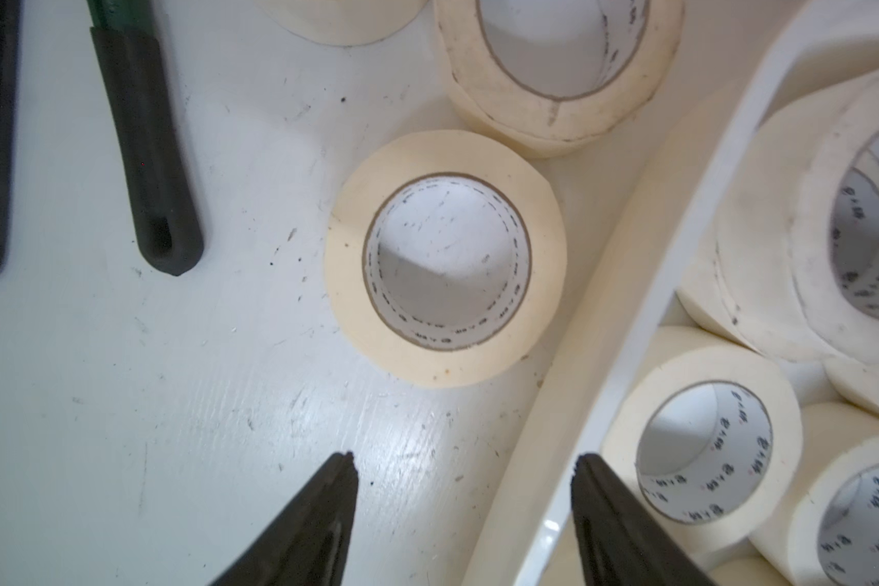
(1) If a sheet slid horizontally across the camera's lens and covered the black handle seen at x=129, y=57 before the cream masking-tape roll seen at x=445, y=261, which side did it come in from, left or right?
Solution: Left.
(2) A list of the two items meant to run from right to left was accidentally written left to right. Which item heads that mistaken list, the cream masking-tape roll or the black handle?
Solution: The black handle.
